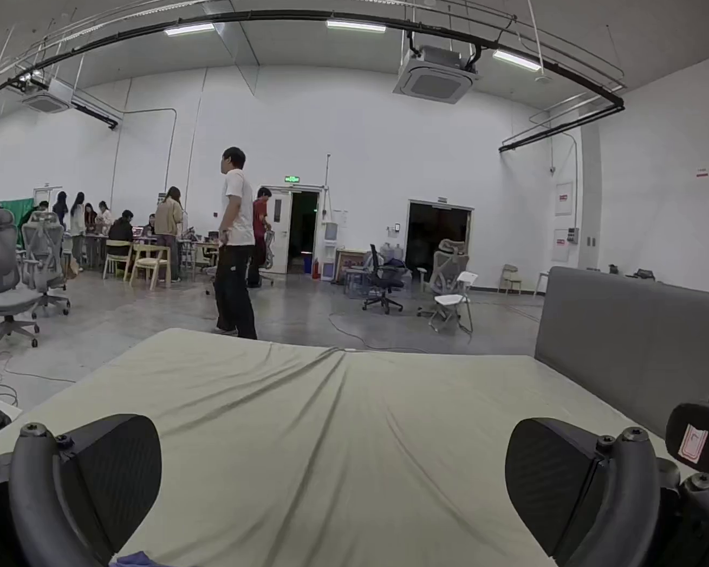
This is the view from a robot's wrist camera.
(1) How far is pixel (384, 57) from where the picture was taken (m)? A rough figure will do. Tell me briefly.
Solution: Approximately 5.9 m.
(2) Determine whether pixel (329, 318) or pixel (273, 139) is closer to the camera. Tell me briefly.
Solution: pixel (329, 318)
(3) Pixel (273, 139) from pixel (384, 57), distance (m)? A rough figure will do. Tell me briefly.
Solution: Just about 3.3 m.
